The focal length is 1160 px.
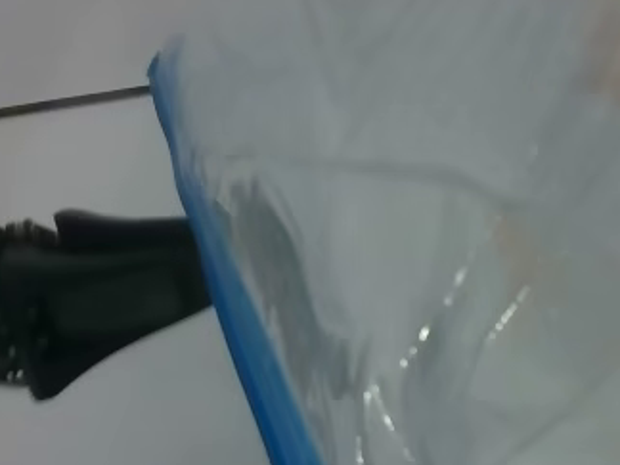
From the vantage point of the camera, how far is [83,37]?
2.179ft

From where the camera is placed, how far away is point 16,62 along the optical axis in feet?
2.20

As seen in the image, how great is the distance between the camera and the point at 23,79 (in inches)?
26.72

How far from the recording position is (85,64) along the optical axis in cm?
67.4

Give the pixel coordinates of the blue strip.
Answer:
(255, 376)

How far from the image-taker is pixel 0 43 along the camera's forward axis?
26.16 inches
